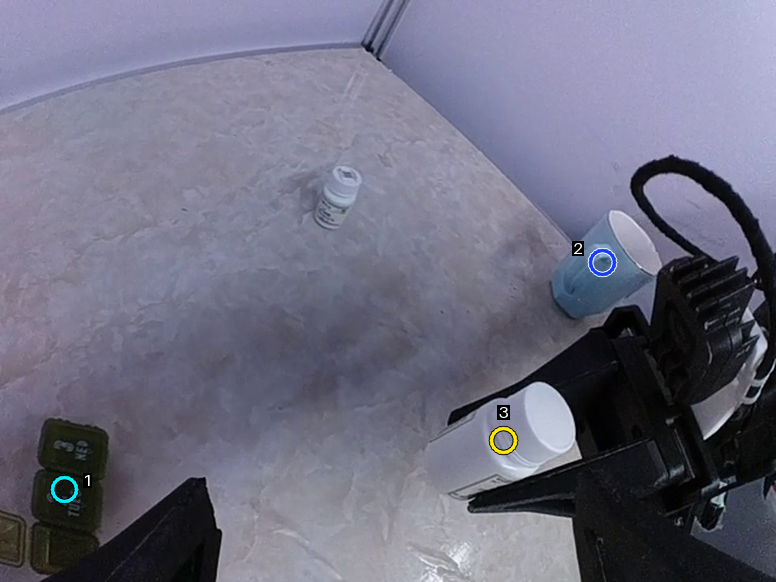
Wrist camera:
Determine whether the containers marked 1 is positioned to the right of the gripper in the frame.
Nope
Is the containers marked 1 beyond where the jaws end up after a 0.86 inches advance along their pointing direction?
Yep
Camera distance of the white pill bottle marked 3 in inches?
5.4 inches
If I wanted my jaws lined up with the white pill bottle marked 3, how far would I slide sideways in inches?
1.5 inches right
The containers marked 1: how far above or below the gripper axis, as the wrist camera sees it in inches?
3.0 inches down
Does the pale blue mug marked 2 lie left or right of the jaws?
Right
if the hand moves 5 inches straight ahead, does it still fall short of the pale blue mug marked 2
Yep
